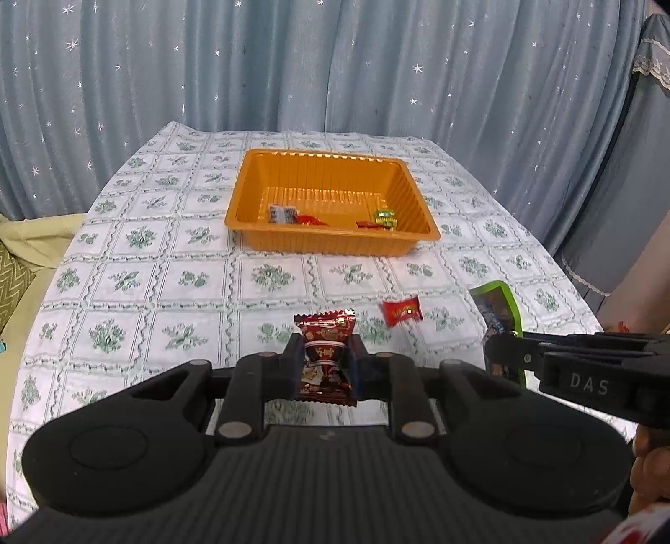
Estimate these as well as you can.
Looking through the camera, the small red packet at (401,311) is about 35.2 cm away.
From the viewpoint of this photo, the dark red snack packet at (325,355) is 14.8 cm away.
The depth at pixel (542,414) is 5.5 cm.
From the camera's viewpoint, the closer of the orange tray at (335,245) and pixel (502,230) is the orange tray at (335,245).
distance from the dark red snack packet at (325,355) to pixel (502,230) is roughly 51.8 cm
Looking through the camera, pixel (310,337) is about 15.6 cm away.
